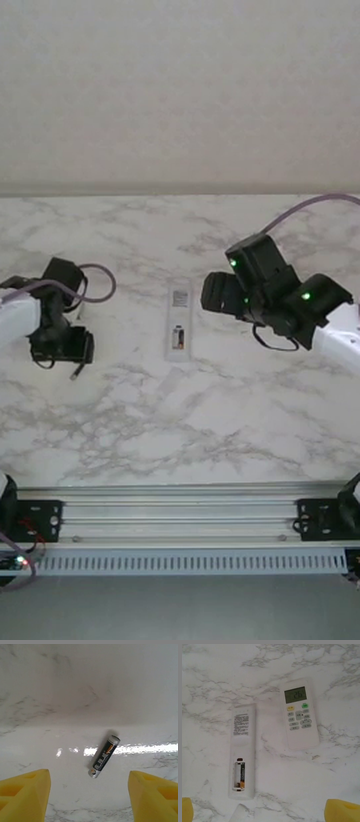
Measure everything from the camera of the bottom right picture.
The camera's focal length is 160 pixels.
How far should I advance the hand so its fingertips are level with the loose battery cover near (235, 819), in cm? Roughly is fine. Around 15 cm
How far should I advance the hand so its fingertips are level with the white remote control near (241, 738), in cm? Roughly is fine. Around 22 cm
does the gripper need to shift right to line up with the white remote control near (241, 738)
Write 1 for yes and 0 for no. 0
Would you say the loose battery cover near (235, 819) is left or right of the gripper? Left
